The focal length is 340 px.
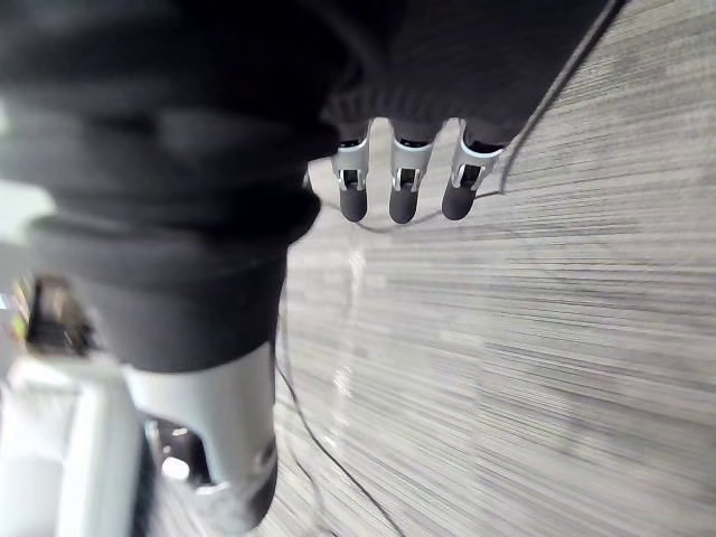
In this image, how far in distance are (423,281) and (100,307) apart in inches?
28.47

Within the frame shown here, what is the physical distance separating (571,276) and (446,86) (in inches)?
23.13

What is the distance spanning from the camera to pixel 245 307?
0.070 metres

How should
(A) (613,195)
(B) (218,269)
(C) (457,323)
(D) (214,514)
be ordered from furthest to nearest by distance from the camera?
(C) (457,323)
(A) (613,195)
(D) (214,514)
(B) (218,269)

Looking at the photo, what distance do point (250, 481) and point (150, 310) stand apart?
55 millimetres

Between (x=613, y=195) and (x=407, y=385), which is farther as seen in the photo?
(x=407, y=385)

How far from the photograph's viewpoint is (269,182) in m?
0.061

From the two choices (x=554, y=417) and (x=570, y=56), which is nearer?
(x=570, y=56)

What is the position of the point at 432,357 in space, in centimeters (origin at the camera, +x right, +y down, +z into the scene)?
(17.8, 16.0, 71.8)

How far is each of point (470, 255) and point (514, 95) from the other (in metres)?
0.629

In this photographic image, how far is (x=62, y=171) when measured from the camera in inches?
1.93

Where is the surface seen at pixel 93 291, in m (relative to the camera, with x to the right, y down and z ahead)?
(-0.046, 0.002, 0.061)

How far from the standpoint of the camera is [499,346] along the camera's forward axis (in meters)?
0.620

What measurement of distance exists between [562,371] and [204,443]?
0.614 metres

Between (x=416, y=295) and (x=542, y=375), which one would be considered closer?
(x=542, y=375)

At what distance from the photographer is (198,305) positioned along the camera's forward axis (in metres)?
0.064

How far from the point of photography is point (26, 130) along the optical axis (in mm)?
47

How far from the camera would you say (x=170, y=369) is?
0.231ft

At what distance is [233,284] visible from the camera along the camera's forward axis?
0.213 ft

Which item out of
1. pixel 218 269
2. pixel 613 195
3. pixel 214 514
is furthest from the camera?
pixel 613 195

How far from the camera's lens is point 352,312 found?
0.908 m

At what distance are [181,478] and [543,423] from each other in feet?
2.061

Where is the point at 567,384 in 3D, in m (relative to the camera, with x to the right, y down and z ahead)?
(0.351, 0.163, 0.542)
